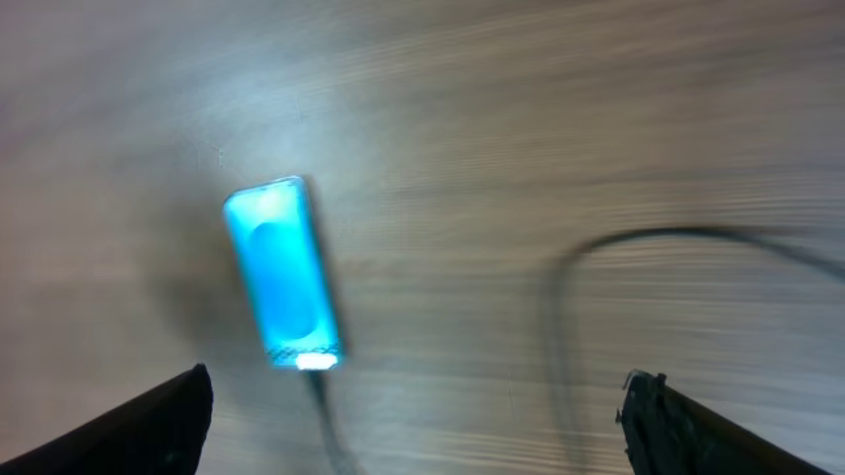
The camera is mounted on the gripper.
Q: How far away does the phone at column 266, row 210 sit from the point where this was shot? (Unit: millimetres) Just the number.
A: 318
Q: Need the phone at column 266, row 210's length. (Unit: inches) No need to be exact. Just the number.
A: 6
